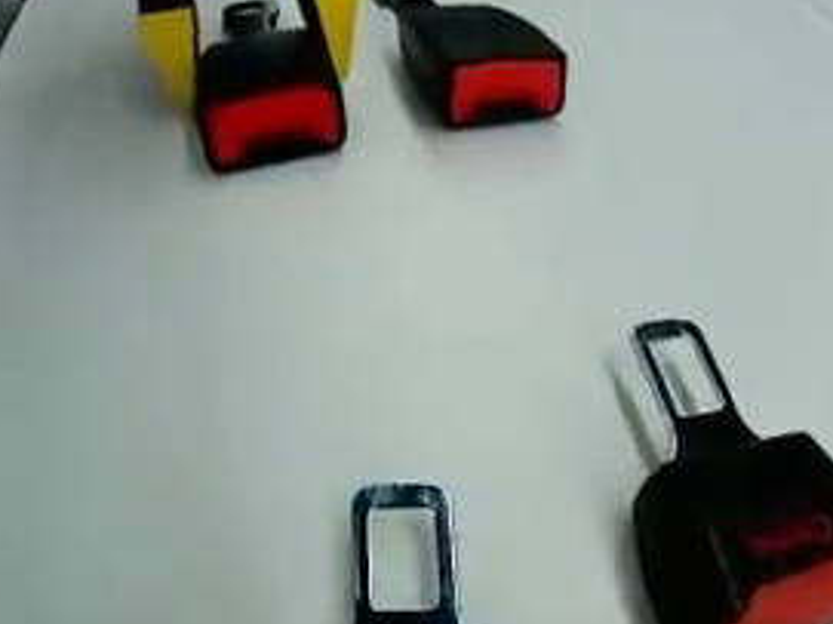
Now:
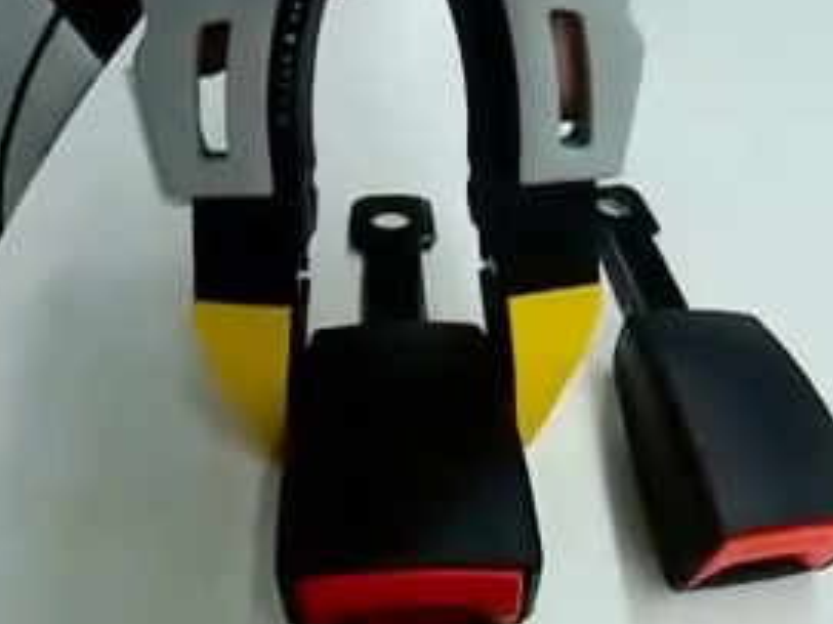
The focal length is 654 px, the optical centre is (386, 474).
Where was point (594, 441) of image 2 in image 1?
[385, 87]
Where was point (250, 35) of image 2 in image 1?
out of view
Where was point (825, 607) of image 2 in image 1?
[566, 142]
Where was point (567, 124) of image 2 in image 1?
out of view
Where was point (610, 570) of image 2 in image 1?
[398, 132]
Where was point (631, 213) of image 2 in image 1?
out of view
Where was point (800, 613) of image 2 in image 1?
[545, 144]
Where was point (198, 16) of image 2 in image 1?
out of view
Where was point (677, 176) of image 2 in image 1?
out of view
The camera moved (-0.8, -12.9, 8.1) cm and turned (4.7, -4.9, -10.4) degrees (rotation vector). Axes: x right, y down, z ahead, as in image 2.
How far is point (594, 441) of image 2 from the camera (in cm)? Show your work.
In image 1: (385, 87)
Lens distortion: too large to triangulate
Depth by eye ≈ 17.0 cm
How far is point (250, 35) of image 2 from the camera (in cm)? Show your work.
In image 1: out of view, so can't triangulate
Depth by eye ≈ 8.9 cm
